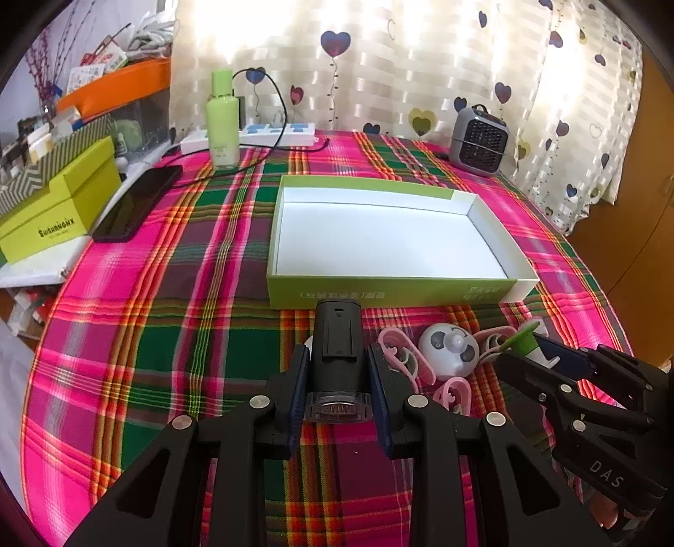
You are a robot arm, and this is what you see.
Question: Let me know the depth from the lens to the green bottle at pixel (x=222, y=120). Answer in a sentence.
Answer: The green bottle at pixel (x=222, y=120) lies at roughly 27.1cm from the camera.

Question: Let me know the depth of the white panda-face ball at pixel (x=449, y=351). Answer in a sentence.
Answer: The white panda-face ball at pixel (x=449, y=351) lies at roughly 15.7cm from the camera.

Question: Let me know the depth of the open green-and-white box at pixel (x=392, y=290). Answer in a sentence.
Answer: The open green-and-white box at pixel (x=392, y=290) lies at roughly 17.9cm from the camera.

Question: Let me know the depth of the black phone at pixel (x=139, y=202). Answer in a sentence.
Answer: The black phone at pixel (x=139, y=202) lies at roughly 24.7cm from the camera.

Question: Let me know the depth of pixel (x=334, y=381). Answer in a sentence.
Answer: Pixel (x=334, y=381) lies at roughly 10.0cm from the camera.

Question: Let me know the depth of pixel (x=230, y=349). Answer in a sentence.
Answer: Pixel (x=230, y=349) lies at roughly 16.1cm from the camera.

